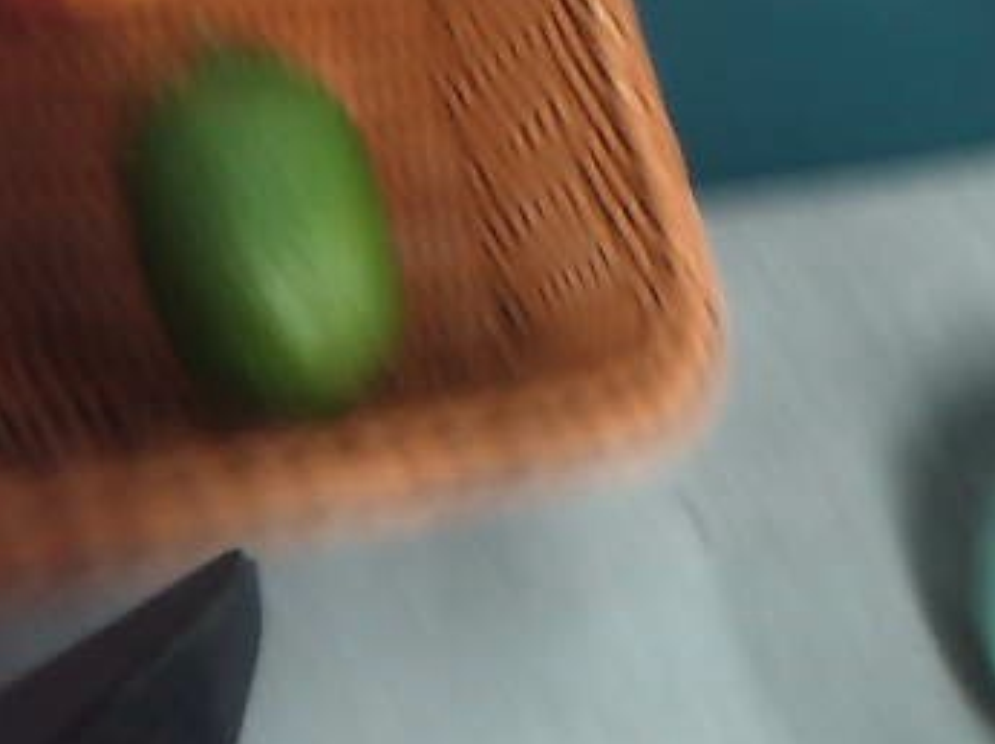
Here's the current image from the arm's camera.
Q1. Can you estimate how long the avocado is? Round it.
A1. Best guess, 0.08m.

Q2. Does the width of the avocado exceed 0.03m?
A2. yep

Q3. Which is closer: the wicker basket, the avocado?
A3. The avocado sits closer.

